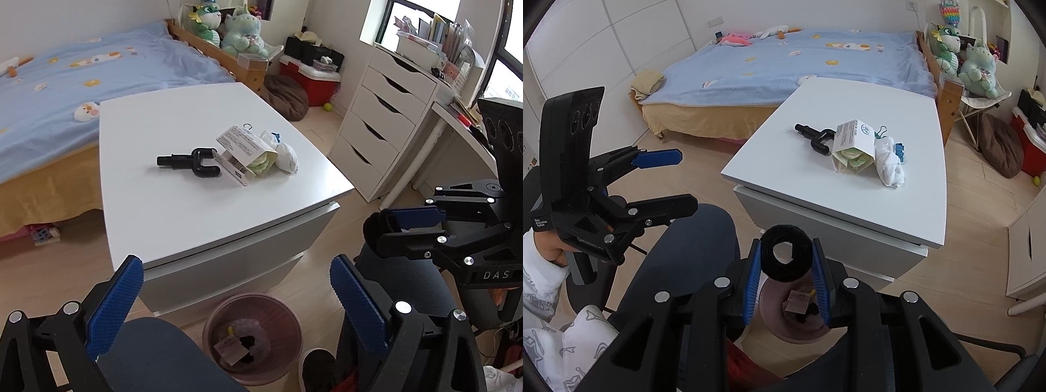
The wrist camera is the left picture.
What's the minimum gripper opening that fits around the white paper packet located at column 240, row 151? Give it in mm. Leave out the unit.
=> 79
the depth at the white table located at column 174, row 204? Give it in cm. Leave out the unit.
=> 26.5
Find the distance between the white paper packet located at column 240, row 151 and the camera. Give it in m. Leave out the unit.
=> 0.284
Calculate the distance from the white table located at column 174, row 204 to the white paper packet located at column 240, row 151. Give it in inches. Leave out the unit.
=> 4.0
